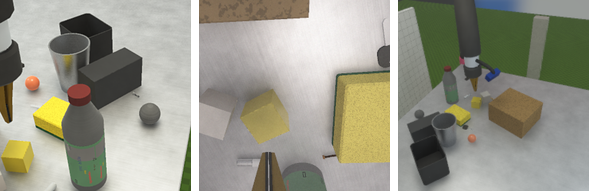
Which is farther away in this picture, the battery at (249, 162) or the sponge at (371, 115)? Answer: the battery
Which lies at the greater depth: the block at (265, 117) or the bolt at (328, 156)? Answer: the bolt
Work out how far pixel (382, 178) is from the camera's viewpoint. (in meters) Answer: 0.287 m
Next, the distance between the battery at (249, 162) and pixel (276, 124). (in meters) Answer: 0.093 m
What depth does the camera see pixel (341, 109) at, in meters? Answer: 0.207 m
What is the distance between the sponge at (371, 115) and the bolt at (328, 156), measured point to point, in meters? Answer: 0.091 m
